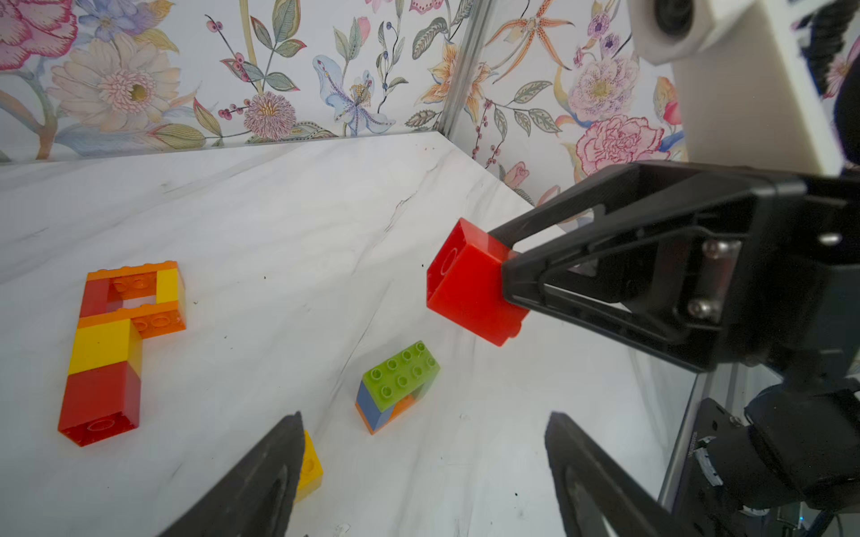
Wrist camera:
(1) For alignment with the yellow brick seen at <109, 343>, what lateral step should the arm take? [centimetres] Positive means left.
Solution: 24.9
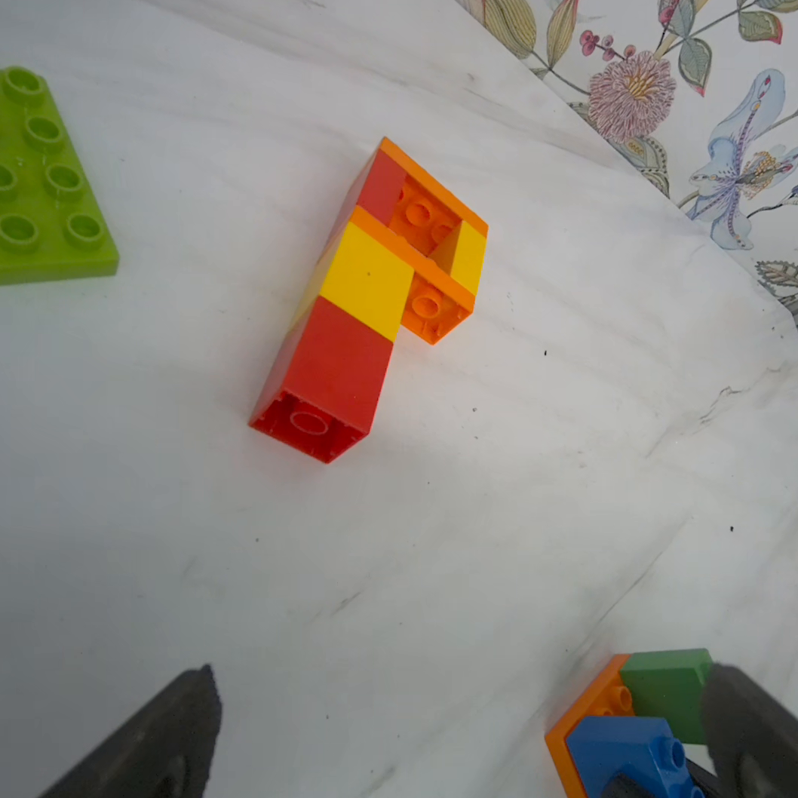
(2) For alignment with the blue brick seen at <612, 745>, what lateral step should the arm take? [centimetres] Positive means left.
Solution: -5.3
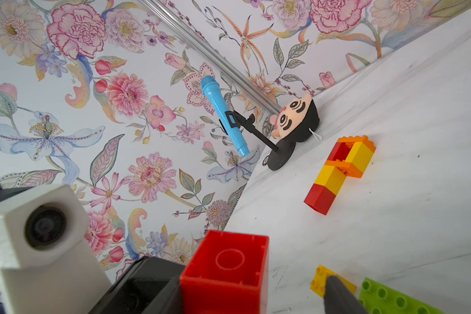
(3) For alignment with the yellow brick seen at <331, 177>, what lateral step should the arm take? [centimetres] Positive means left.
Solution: -13.2
